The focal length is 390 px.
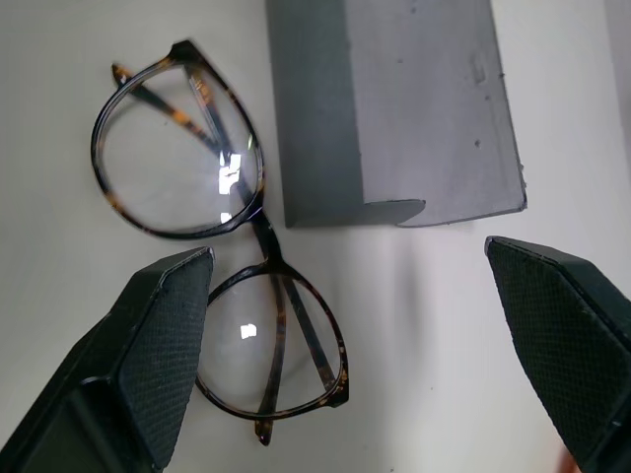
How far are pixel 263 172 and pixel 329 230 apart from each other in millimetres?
35

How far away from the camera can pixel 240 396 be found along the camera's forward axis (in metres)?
0.122

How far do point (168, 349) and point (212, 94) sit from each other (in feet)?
0.312

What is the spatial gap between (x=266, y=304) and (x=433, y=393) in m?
0.097

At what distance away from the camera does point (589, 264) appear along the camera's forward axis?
0.237ft

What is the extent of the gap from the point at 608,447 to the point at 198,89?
0.457ft

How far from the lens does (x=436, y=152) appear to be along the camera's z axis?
0.201m

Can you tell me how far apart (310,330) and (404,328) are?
0.173 ft

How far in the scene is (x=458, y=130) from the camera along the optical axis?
0.635 feet

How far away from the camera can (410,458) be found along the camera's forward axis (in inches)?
6.44

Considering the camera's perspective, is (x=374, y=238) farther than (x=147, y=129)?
Yes

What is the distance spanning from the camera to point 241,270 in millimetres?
131

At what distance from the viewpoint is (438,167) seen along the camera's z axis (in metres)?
0.200

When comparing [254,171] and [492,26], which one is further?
[492,26]

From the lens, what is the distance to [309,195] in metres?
0.135

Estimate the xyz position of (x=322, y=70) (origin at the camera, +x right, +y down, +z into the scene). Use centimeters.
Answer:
(0.4, -5.9, 13.7)

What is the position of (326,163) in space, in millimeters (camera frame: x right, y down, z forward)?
(5, -25, 134)

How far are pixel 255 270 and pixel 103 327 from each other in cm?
7.3

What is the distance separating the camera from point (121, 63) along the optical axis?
0.386ft

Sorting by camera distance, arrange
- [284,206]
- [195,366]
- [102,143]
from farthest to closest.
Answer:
[284,206] > [102,143] > [195,366]

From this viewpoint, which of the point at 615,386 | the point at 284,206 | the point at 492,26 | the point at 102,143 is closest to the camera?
the point at 615,386

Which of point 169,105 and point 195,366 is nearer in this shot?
point 195,366

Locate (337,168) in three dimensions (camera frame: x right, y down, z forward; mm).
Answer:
(9, -23, 133)
